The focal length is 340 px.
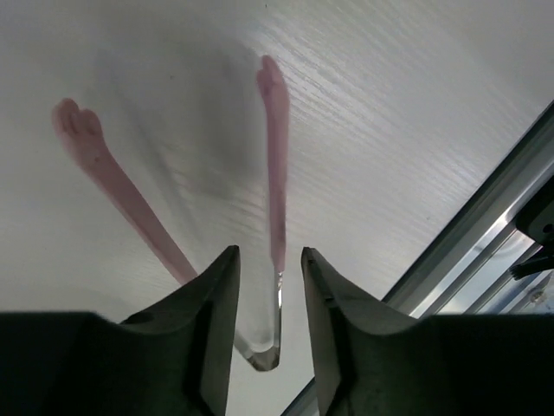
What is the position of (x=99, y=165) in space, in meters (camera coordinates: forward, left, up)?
(0.154, 0.082, 0.021)

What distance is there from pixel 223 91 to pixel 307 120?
4.0 centimetres

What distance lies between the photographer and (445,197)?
7.51 inches

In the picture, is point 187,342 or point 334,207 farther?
point 334,207

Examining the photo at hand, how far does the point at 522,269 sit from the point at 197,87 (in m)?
0.213

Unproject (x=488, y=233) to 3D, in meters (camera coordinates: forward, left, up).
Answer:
(0.206, -0.130, -0.014)

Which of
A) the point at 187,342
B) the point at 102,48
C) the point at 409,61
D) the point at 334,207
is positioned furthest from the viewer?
the point at 334,207

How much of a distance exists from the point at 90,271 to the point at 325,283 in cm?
13.9

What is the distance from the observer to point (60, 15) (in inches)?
4.94

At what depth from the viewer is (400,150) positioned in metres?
0.173

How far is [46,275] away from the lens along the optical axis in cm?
17.6

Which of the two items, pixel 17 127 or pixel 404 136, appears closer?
pixel 17 127

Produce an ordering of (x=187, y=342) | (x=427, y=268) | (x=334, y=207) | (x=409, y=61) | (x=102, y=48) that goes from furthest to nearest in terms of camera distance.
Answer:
(x=427, y=268), (x=334, y=207), (x=409, y=61), (x=102, y=48), (x=187, y=342)

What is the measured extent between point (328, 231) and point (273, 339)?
8.7cm

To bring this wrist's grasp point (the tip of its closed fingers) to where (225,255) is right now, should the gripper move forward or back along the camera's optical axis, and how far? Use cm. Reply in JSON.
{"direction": "back", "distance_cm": 1.9}

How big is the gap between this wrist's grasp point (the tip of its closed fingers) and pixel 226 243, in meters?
0.043

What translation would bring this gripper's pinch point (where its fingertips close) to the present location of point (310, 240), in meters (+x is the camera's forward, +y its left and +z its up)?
(0.042, -0.020, 0.003)

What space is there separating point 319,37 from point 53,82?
4.39 inches

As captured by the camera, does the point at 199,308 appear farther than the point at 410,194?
No

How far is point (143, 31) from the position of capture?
0.433 ft

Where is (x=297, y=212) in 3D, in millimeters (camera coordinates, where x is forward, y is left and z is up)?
(181, -10, -1)

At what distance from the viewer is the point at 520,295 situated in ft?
0.786

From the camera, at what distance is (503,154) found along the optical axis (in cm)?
18.4

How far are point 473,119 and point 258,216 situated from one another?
4.76 inches

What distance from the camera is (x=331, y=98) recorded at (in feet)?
0.510

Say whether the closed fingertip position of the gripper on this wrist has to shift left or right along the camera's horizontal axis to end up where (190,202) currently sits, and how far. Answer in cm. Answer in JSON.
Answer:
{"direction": "left", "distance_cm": 4.2}

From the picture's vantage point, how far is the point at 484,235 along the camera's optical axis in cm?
20.7
